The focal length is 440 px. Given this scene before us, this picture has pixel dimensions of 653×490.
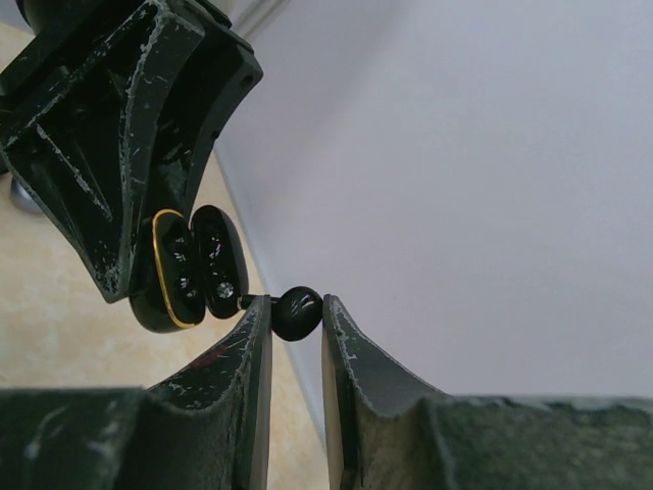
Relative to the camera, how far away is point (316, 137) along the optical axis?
2.376 feet

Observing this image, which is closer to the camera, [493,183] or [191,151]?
[191,151]

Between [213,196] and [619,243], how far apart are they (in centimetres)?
58.0

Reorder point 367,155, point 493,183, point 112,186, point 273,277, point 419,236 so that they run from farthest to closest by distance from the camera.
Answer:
point 273,277, point 367,155, point 419,236, point 493,183, point 112,186

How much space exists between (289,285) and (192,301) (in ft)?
1.808

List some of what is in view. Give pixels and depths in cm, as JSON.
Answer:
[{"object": "open case", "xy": [185, 267], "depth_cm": 19.0}]

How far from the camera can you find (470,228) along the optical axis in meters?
0.596

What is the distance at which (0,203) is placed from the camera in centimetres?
44.5

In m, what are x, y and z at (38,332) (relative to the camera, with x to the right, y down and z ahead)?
(-0.280, 0.085, 0.415)

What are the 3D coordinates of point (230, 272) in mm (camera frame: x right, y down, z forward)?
(-43, 12, 195)

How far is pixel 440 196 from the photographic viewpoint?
2.029 ft

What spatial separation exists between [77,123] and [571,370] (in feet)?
1.855

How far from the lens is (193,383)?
7.8cm

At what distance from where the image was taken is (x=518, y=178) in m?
0.569

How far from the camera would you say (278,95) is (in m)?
0.768

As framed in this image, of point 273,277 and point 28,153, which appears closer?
point 28,153

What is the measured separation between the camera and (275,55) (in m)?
0.773

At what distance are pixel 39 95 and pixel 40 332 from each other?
0.328 meters
